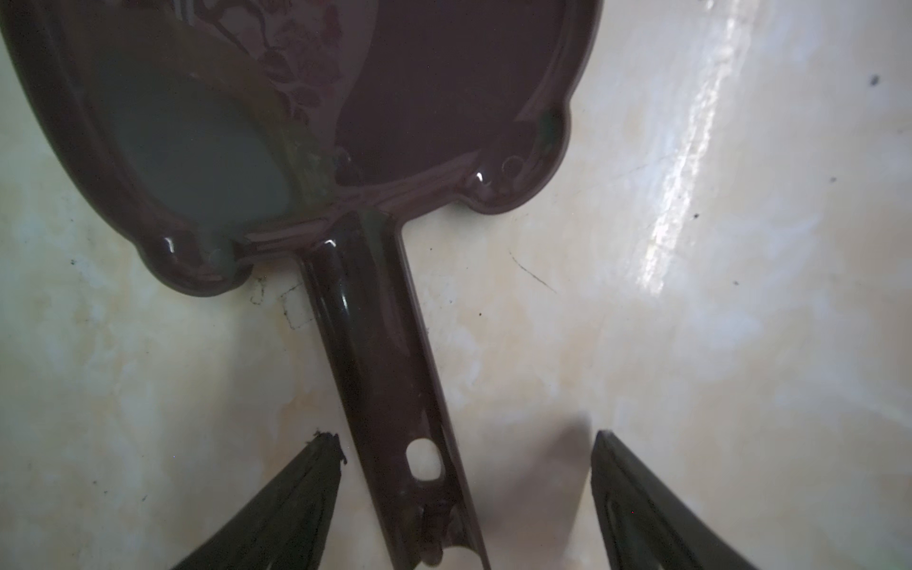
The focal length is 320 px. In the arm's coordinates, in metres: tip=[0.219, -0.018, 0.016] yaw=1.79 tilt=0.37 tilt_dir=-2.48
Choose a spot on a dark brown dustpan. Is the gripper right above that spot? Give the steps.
Dark brown dustpan: at (330, 88)
Spot straight below the gripper: (463, 430)
Offset right in the image ≈ -0.038 m
Offset up in the image ≈ 0.102 m
Image right, in the arm's axes = (cos(yaw), sin(yaw)) = (cos(1.79), sin(1.79)) = (-0.217, 0.976)
Image up, in the arm's axes = (-sin(yaw), cos(yaw)) = (-0.976, -0.217)
Move = offset right · image right + offset up · image up = -0.038 · (-0.217, 0.976) + 0.102 · (-0.976, -0.217) = (-0.091, -0.059) m
Target = tip + move = (0.219, -0.018) + (-0.091, -0.059) = (0.128, -0.077) m
Length of the move = √((-0.091)² + (-0.059)²) = 0.108 m
Lined up (within 0.02 m)? 0.108 ≥ 0.02, so no
